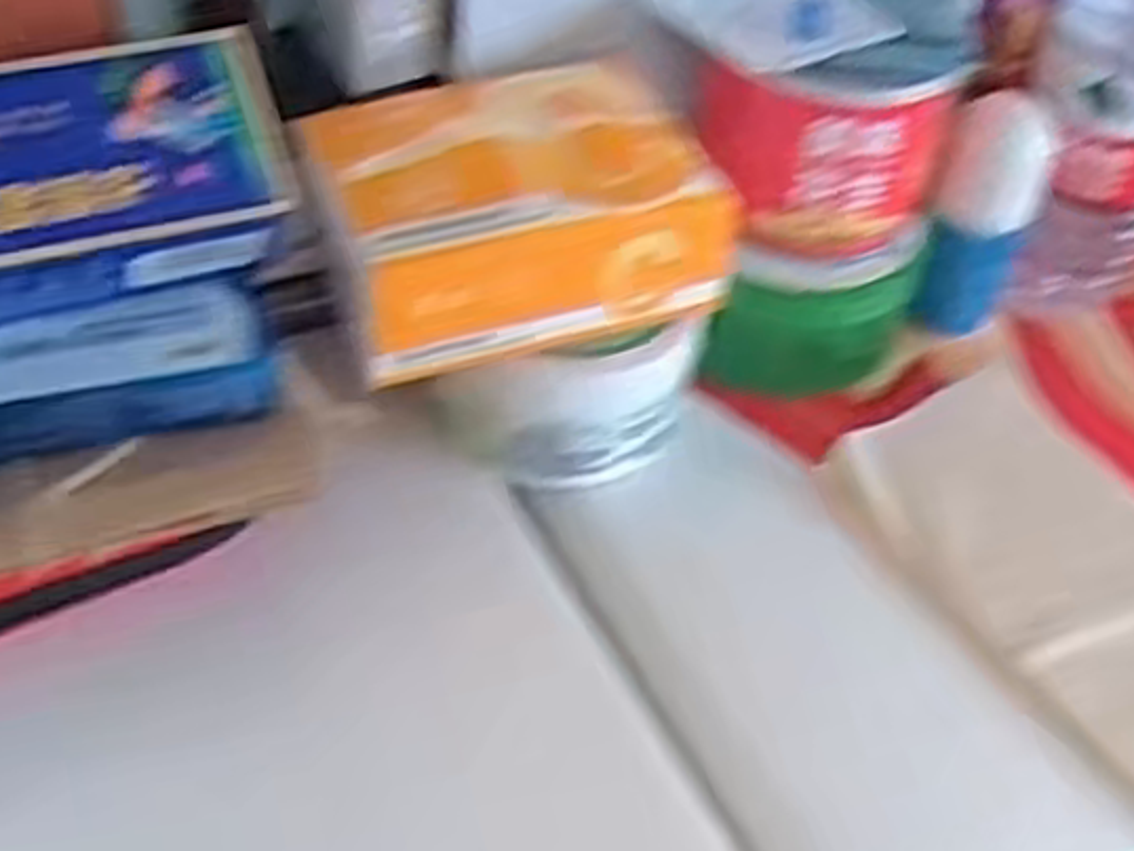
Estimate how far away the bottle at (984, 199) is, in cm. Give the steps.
Edges: (1017, 90), (949, 337)
Actual size ≈ 9.4 cm
Size in pixels = sqrt((1017 - 949)^2 + (337 - 90)^2) = 256 px
Focal length ≈ 1470 px
Distance from the camera = focal length * actual size / size in pixels = 1470 * 9.4 / 256 = 54.0 cm
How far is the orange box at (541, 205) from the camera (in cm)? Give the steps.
Edges: (333, 276), (732, 185)
Actual size ≈ 13.0 cm
Size in pixels = sqrt((732 - 333)^2 + (276 - 185)^2) = 409 px
Distance from the camera = focal length * actual size / size in pixels = 1470 * 13.0 / 409 = 46.7 cm
